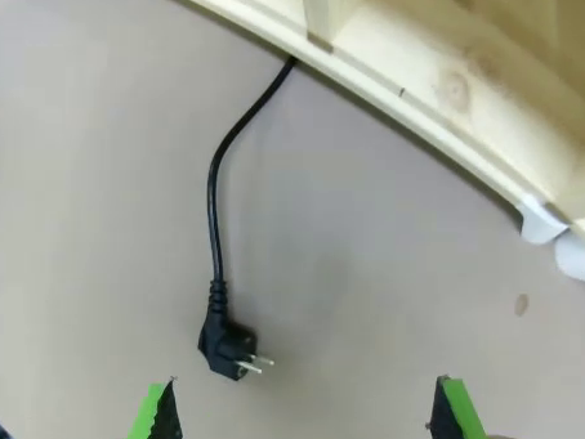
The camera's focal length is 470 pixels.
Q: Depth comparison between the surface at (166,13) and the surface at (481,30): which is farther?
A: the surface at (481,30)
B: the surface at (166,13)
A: B: the surface at (166,13)
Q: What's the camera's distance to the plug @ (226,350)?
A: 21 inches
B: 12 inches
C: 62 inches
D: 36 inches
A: B: 12 inches
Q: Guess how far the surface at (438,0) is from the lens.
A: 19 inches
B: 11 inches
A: B: 11 inches
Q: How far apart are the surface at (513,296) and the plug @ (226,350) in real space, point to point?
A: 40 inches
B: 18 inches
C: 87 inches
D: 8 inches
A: D: 8 inches
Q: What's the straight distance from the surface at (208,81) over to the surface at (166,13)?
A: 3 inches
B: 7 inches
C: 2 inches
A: A: 3 inches
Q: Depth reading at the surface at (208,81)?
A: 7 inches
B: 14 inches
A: B: 14 inches
